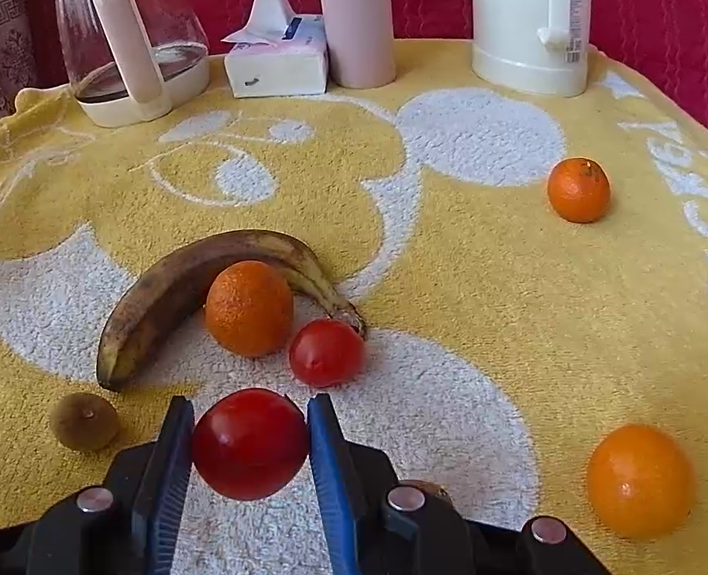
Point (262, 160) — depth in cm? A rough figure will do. 32 centimetres
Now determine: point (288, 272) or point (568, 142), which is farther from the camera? point (568, 142)
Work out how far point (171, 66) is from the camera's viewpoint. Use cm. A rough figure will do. 42 centimetres
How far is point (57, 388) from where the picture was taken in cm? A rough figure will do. 19 centimetres
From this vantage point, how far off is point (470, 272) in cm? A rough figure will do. 24 centimetres
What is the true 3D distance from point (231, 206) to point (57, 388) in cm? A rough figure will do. 16 centimetres
